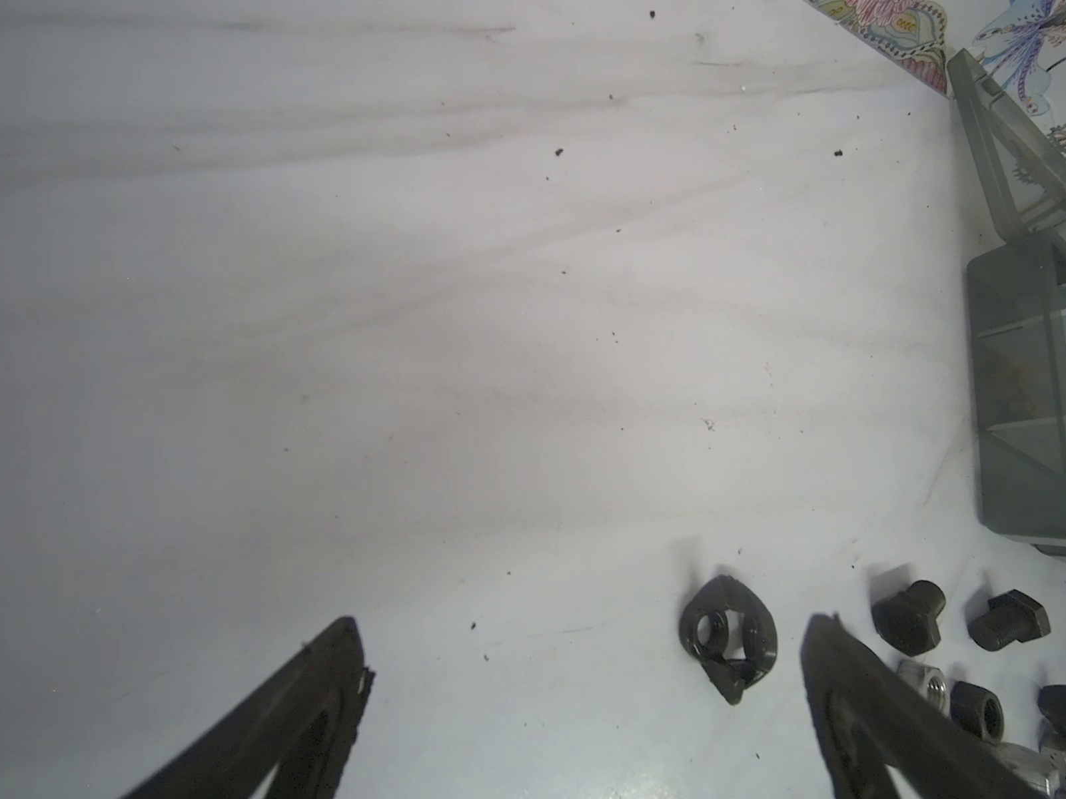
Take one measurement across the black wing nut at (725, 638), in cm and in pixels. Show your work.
Real size ≈ 3.3 cm
Edge pixels: (698, 661), (766, 606)
Apparent size = √((766 - 698)² + (661 - 606)²) = 87 px
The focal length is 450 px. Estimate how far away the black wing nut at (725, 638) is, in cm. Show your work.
Distance from the camera = focal length × real size / apparent size = 450 × 3.3 / 87 = 17.1 cm
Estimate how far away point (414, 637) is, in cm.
13.1
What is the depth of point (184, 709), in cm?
10.7
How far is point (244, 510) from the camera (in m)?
0.12
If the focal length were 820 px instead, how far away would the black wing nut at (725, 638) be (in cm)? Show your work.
Distance from the camera = focal length × real size / apparent size = 820 × 3.3 / 87 = 31.1 cm
